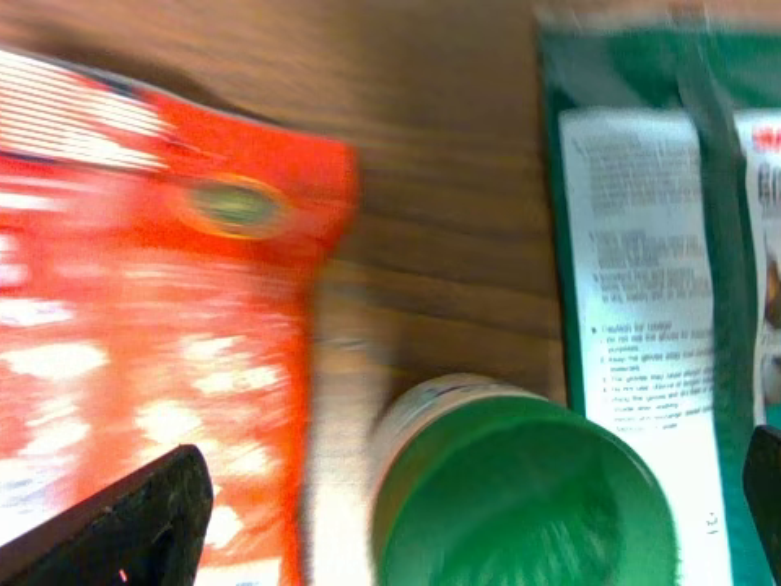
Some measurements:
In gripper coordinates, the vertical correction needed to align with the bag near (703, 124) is 1.8 in up.
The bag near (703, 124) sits 6.8 in from the gripper's fingertips.
